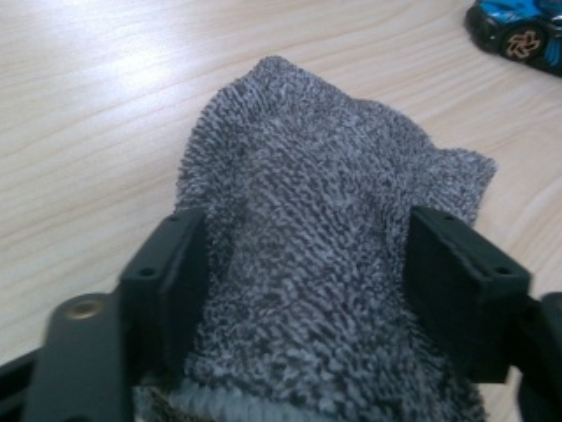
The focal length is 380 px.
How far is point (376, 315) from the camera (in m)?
0.07
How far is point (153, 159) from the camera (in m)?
0.15
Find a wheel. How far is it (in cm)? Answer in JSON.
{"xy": [525, 39], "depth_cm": 22.5}
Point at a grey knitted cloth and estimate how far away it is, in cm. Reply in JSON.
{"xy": [313, 166], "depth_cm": 8.8}
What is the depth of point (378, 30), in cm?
23.4
